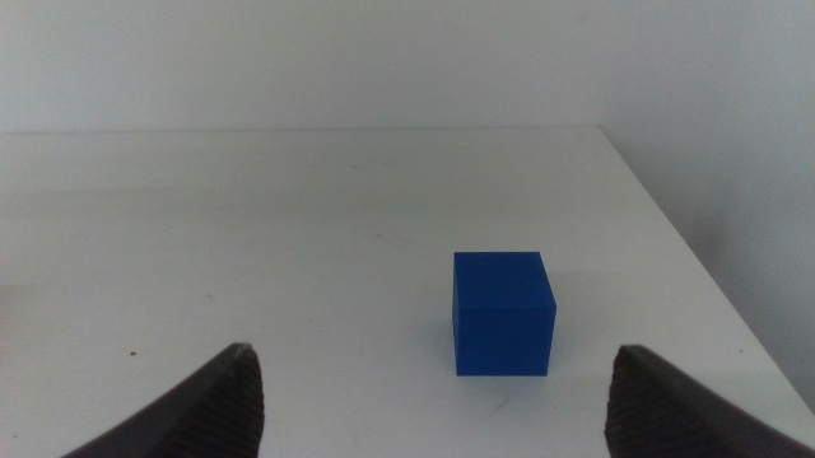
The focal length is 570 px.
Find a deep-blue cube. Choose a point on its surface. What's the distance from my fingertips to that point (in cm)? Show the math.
Where the fingertips would meet: at (434, 387), depth ≈ 11.9 cm
Deep-blue cube: at (504, 307), depth ≈ 29.4 cm
Ahead = object depth − fingertip depth = 29.4 − 11.9 = 17.5 cm
Right of the fingertips ≈ 4.7 cm
Down from the fingertips ≈ 0.7 cm
Straight-line distance = √(ahead² + right² + down²) = √(17.5² + 4.7² + 0.7²) = 18.1 cm
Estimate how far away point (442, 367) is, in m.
0.330
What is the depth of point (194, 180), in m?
0.540
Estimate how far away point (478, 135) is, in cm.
62.5
